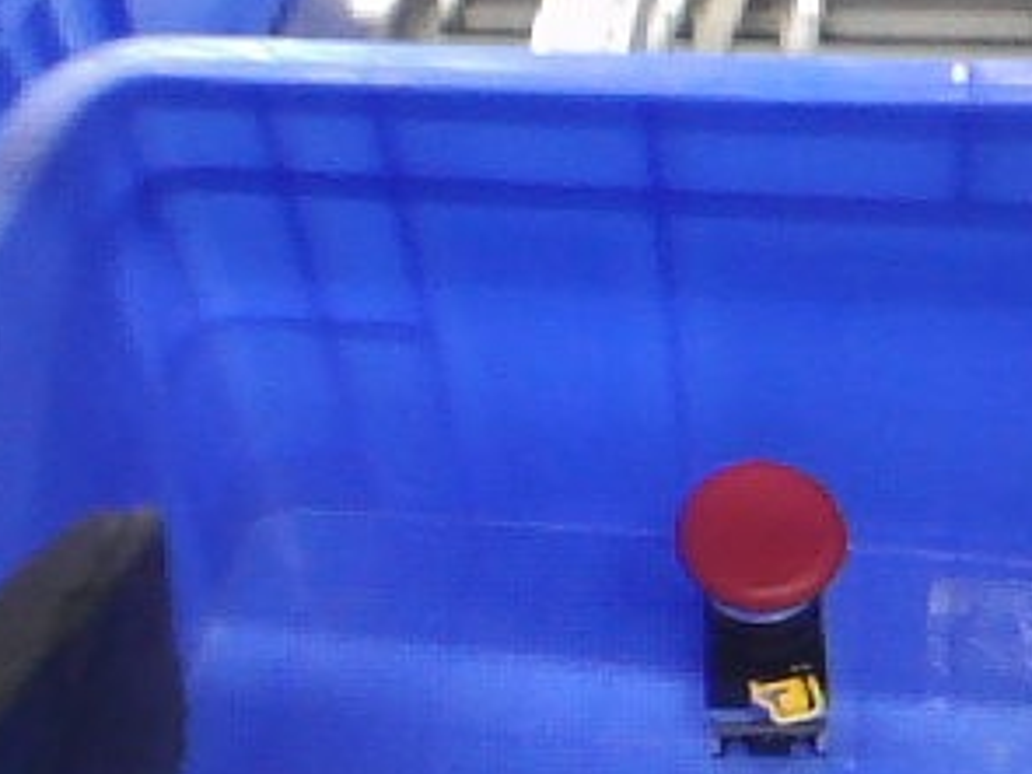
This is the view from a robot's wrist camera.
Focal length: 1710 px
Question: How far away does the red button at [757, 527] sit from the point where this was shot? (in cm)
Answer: 38.4 cm

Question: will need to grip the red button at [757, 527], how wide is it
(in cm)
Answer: 3.5 cm

